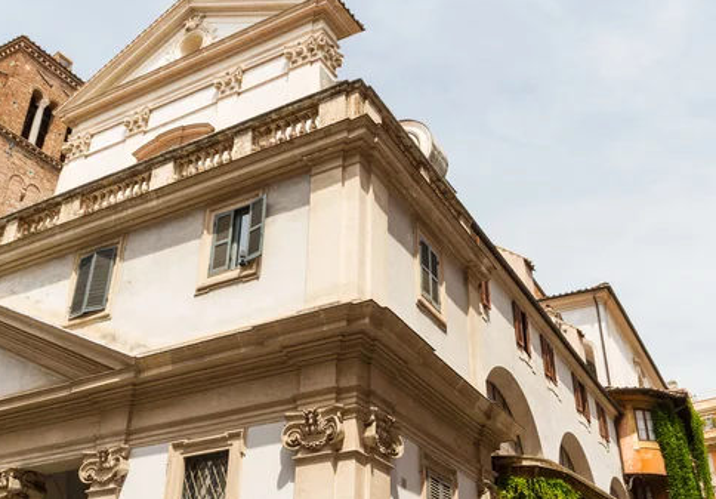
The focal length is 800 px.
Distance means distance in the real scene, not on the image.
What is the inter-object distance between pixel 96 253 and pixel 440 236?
6416 mm

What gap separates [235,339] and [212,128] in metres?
8.11

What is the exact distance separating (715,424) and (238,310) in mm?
47027

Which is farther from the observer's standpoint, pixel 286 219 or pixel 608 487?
pixel 608 487

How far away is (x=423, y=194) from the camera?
1415cm

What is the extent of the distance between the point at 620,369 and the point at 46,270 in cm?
2466

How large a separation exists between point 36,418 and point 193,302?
3.56 metres

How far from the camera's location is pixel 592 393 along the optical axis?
2653 cm

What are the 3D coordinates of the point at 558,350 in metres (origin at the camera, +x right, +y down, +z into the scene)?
(5.68, 2.85, 23.05)

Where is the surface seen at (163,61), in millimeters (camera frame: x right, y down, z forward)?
(-5167, -4991, 21099)

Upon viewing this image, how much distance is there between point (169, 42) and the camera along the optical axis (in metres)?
21.4

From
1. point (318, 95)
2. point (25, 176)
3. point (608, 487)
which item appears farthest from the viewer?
point (25, 176)

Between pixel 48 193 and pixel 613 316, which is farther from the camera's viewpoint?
pixel 48 193

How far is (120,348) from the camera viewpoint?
13554mm

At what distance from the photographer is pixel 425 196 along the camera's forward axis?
14181mm

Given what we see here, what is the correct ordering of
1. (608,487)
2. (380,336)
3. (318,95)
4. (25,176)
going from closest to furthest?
(380,336) → (318,95) → (608,487) → (25,176)

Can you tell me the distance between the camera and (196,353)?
12.3 m

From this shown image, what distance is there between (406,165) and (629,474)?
1882cm

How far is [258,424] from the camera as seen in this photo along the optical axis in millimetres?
11637

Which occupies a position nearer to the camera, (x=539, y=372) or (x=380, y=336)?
(x=380, y=336)

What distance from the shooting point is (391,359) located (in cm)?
1176

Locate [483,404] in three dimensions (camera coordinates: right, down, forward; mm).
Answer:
(2174, 2704, 14122)

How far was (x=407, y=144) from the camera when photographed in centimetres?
1415
